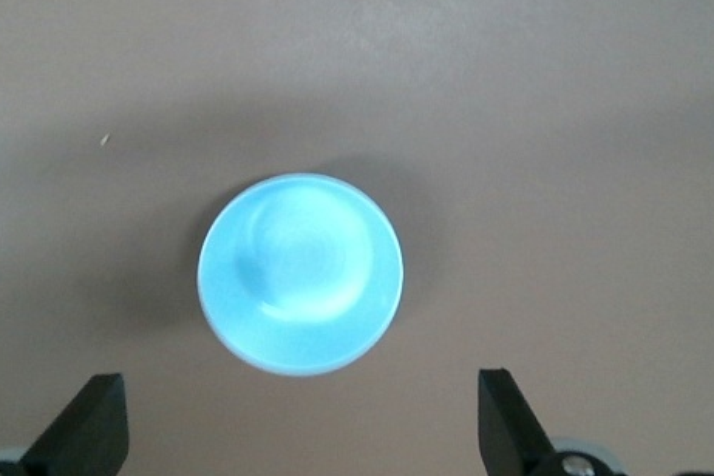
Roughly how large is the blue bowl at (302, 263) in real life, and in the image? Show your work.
Physical size ≈ 12.5 cm
Edges: (198, 274), (402, 274)
Size in the image = 402 − 198 = 204 px
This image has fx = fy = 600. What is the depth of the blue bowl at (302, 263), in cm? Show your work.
Distance = focal length × physical size / size in the image = 600 × 12.5 / 204 = 36.8 cm
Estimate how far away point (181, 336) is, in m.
0.40
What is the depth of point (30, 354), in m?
0.39
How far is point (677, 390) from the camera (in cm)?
42.4
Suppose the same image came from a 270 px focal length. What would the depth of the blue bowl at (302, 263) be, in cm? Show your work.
Distance = focal length × physical size / size in the image = 270 × 12.5 / 204 = 16.5 cm
